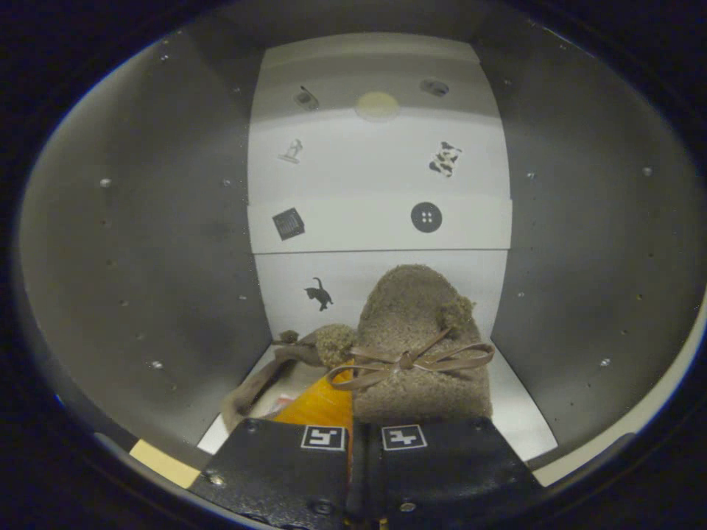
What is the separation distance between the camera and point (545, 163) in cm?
16.5

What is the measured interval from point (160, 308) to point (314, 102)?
1.064 feet

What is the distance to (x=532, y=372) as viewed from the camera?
18.7cm

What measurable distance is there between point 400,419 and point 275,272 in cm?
27.0

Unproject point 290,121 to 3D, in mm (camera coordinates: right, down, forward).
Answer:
(-85, -219, 260)

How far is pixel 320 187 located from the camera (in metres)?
0.28

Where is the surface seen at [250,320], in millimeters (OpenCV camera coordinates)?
(-135, 82, 289)

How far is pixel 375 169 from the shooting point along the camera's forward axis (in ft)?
0.88

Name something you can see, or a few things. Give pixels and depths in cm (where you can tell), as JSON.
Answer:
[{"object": "brown lace bow", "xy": [409, 361]}, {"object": "white cabinet floor", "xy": [523, 427], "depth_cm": 14.0}, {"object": "white back panel", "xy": [379, 184], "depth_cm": 27.1}, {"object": "shoe cabinet", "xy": [140, 243]}]

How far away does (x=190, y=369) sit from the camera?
16.5 centimetres

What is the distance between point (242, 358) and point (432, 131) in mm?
401

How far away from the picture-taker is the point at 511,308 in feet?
0.85

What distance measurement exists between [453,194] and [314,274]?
20.8 cm

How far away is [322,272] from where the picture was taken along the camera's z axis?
30.3 centimetres

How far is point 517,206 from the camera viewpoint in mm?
241

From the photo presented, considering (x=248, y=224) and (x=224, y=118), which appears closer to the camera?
(x=224, y=118)

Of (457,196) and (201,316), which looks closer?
(201,316)
